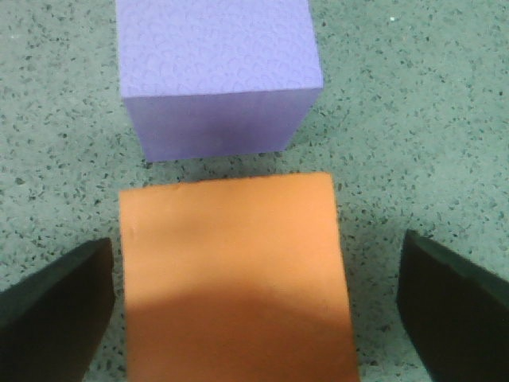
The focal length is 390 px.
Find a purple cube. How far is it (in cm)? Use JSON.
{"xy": [221, 79], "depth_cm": 11.6}
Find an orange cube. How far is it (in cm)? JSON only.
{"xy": [237, 294], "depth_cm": 10.0}
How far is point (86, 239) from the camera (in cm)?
15.5
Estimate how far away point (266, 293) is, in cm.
10.1
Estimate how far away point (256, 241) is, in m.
0.105
